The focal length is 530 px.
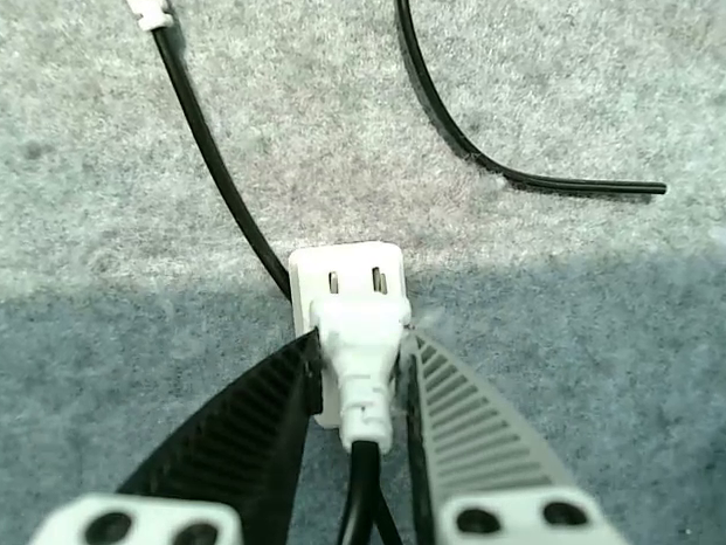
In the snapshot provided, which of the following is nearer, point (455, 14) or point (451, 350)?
point (455, 14)

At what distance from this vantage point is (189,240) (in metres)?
0.153

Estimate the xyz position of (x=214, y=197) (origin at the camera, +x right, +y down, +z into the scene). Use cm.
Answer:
(-4.2, -2.2, 15.1)

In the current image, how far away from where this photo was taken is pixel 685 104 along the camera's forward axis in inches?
6.47

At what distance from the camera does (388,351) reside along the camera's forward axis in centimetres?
12.8

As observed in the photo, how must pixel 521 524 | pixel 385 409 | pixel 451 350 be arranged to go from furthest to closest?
pixel 451 350
pixel 385 409
pixel 521 524

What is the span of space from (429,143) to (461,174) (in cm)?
1.4

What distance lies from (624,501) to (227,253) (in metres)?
0.168

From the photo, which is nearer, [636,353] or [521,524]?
[521,524]

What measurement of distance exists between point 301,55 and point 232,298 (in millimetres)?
72

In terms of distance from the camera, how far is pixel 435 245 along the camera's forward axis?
163 millimetres

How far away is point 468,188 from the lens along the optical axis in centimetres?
16.0

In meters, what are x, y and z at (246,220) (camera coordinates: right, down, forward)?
(-0.034, -0.015, 0.153)

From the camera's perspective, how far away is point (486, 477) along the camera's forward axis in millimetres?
83

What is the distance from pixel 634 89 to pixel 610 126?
0.042 ft

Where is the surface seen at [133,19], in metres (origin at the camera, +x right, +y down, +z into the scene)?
(-0.060, -0.066, 0.139)

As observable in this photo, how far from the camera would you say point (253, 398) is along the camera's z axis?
107 mm

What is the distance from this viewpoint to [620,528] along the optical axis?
19.7cm

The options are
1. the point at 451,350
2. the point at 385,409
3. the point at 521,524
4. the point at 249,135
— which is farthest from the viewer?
the point at 451,350

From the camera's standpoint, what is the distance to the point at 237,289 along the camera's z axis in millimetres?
158

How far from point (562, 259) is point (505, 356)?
3.6 cm

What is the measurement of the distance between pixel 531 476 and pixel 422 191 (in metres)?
0.095

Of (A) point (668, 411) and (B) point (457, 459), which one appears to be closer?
(B) point (457, 459)
